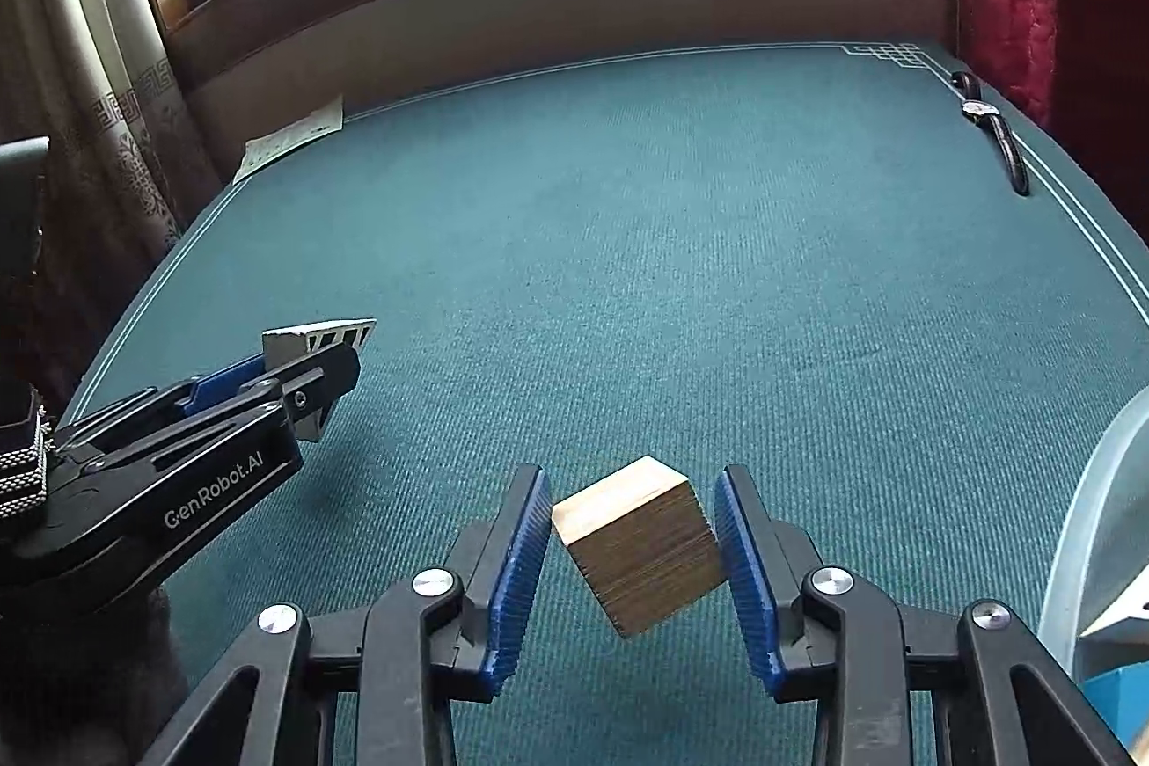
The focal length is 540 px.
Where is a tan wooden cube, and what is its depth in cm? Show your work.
Location: (639, 547)
Opposite edges: (583, 577), (702, 507)
Size in pixels = √((702 − 583)² + (577 − 507)²) = 138 px
Actual size ≈ 2.8 cm
Depth = focal length × actual size ÷ size in pixels = 540 × 2.8 ÷ 138 = 11.0 cm
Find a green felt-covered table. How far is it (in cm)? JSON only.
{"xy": [679, 246], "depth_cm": 25.6}
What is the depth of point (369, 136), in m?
0.45
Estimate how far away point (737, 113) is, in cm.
35.1
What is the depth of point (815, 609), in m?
0.07
